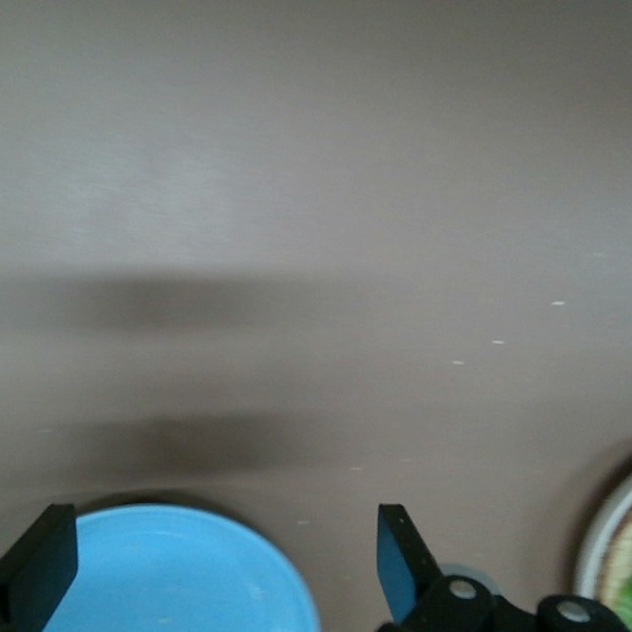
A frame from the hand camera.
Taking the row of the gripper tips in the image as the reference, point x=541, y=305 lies above it.
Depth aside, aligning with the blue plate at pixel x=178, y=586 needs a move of 3.8 cm left and 10.2 cm down.
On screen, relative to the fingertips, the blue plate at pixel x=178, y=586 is lower.
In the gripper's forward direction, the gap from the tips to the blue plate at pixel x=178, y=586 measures 12.1 cm.
